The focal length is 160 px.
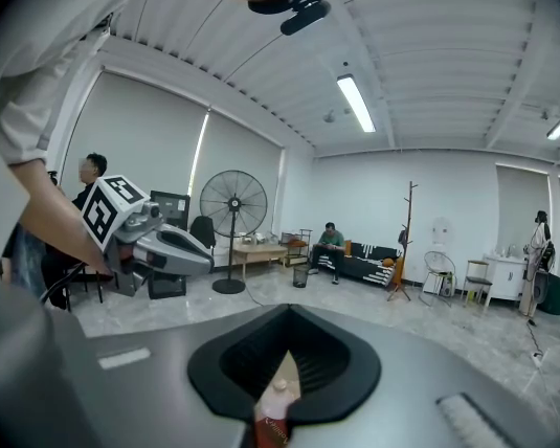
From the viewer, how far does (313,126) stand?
9.619 ft

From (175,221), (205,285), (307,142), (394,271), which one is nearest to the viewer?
(175,221)

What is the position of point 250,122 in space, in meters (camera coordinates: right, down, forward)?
(-0.533, -1.785, 2.521)

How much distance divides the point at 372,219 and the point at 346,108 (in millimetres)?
2199

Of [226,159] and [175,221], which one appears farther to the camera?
[226,159]

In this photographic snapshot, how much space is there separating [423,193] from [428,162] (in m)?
0.65

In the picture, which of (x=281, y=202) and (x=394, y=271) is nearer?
(x=394, y=271)

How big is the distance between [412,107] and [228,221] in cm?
322.3

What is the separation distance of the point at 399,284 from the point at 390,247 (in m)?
1.01

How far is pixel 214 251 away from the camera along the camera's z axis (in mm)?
2338

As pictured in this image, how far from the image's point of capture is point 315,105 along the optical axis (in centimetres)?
229.1

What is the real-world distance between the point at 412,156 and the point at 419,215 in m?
1.23

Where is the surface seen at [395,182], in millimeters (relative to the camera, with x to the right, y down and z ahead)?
(2347, -872, 2725)

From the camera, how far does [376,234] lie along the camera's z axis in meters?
2.94

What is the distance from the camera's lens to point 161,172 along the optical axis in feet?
6.14

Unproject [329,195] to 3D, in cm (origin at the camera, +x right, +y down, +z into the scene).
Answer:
(119.3, -70.9, 369.9)

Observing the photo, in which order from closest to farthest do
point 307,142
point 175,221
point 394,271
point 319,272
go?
point 175,221 → point 394,271 → point 319,272 → point 307,142

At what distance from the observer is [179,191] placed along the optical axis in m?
2.08

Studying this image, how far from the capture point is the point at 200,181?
7.530 feet

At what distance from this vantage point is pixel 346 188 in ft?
11.21

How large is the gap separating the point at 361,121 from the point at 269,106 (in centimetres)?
162.7

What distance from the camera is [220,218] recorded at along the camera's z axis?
1.80 meters
